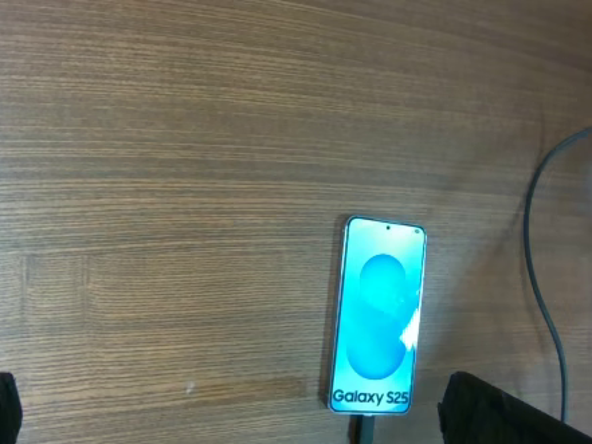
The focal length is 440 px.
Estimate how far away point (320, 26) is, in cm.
33.1
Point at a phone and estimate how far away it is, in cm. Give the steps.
Location: (381, 279)
Edge pixels: (368, 413), (386, 221)
Size in the image = √((386 − 368)² + (413 − 221)²) = 193 px
True size ≈ 14.5 cm
Depth = focal length × true size / size in the image = 440 × 14.5 / 193 = 33.1 cm
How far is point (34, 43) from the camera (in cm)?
27.6
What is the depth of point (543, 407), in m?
0.38
